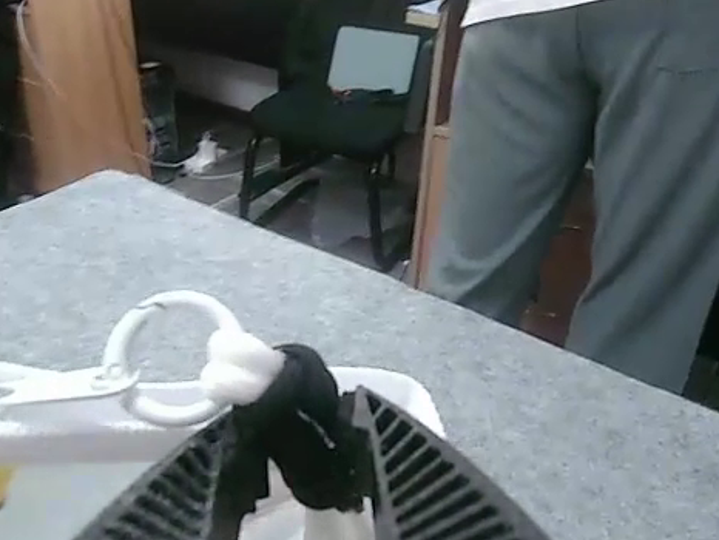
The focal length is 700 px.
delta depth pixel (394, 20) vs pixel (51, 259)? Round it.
About 1.17 meters.
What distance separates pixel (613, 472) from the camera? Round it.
About 0.42 meters.
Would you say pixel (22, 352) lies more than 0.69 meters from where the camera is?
No.
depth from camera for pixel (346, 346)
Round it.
About 0.51 meters.
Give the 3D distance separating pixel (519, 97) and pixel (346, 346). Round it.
About 0.41 meters.
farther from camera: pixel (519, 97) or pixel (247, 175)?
Pixel (247, 175).
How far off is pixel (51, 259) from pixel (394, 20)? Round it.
About 1.37 meters.
